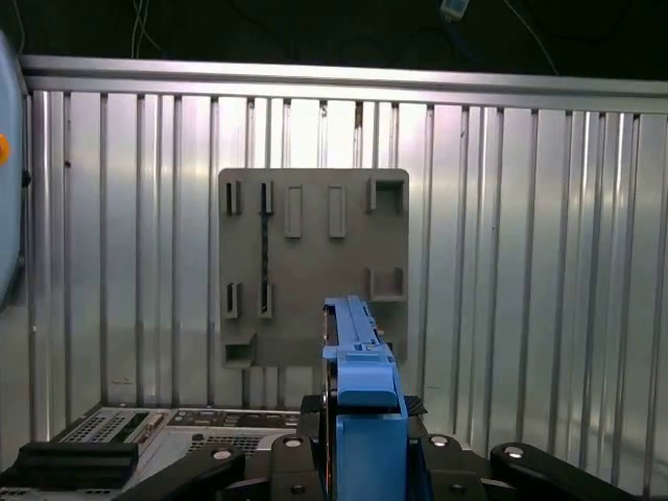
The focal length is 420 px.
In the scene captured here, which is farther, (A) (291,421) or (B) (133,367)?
(B) (133,367)

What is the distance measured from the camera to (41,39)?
1247mm

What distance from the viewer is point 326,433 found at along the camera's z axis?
13.0 cm

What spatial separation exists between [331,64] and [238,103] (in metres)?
0.919

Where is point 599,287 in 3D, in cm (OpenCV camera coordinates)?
(31.2, 3.8, 47.8)

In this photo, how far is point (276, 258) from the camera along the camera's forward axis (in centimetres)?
45.3

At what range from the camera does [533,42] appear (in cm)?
128.6

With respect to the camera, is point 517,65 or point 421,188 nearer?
point 421,188

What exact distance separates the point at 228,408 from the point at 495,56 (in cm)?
130.1

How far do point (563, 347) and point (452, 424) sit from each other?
6.19 inches

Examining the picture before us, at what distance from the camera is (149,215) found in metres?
0.457

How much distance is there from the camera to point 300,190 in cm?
44.5

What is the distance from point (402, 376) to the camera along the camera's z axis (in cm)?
47.4

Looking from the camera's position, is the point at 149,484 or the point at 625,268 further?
the point at 625,268

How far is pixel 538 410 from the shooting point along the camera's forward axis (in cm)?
48.1

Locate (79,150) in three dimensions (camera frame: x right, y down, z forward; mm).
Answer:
(-277, -115, 452)

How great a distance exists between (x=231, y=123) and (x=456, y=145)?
25.3 cm
